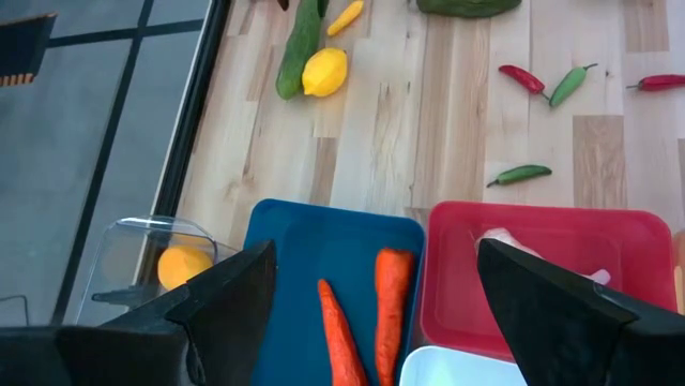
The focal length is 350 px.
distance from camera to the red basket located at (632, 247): 31 cm
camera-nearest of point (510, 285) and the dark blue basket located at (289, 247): point (510, 285)
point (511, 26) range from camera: 42 cm
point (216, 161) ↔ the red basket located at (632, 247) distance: 49 cm
